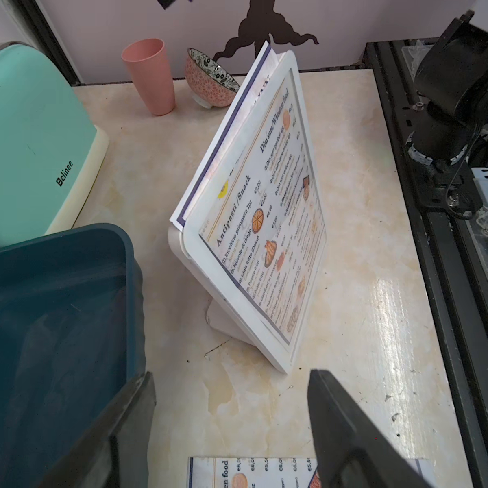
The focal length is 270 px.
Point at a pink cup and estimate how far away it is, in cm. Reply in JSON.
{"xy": [161, 95], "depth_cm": 52.0}
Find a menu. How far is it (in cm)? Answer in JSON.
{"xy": [264, 236], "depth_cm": 19.6}
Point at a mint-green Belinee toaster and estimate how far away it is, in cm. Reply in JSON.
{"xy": [3, 146], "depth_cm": 32.1}
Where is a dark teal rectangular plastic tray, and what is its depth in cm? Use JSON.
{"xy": [17, 351], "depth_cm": 33.1}
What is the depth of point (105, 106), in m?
0.605
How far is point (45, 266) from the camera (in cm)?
35.2
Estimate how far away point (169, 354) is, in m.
0.308
